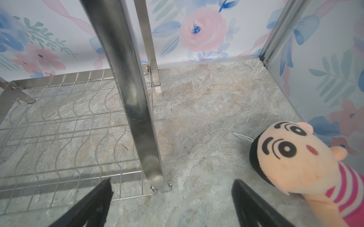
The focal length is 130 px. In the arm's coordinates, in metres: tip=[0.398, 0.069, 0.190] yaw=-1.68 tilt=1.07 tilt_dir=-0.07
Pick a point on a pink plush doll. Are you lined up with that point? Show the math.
Pink plush doll: pixel (295, 157)
Spot straight below the gripper: (176, 198)
Gap right in the picture ~ 0.173 m
Gap up in the picture ~ 0.041 m
Picture right, in the arm's axes = (cos(yaw), sin(yaw)) = (cos(-1.68), sin(-1.68)) = (-0.109, -0.994)
Picture up, in the arm's axes = (-sin(yaw), cos(yaw)) = (0.994, -0.109)
Move = gap right * picture right + gap up * picture up = 0.173 * (-0.109, -0.994) + 0.041 * (0.994, -0.109) = (0.022, -0.176) m
Target = tip + move = (0.398, 0.069) + (0.022, -0.176) = (0.420, -0.107) m
Length of the move = sqrt(0.022**2 + (-0.176)**2) = 0.177 m
Lined up (within 0.02 m)? 0.177 >= 0.02, so no
